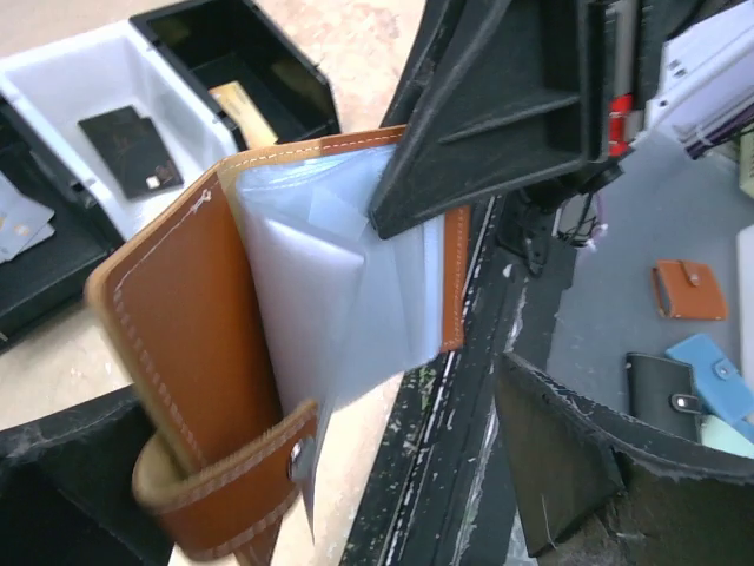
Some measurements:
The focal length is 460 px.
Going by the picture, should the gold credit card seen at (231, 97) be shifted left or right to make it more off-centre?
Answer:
Left
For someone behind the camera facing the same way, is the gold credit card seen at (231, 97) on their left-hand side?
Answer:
Yes
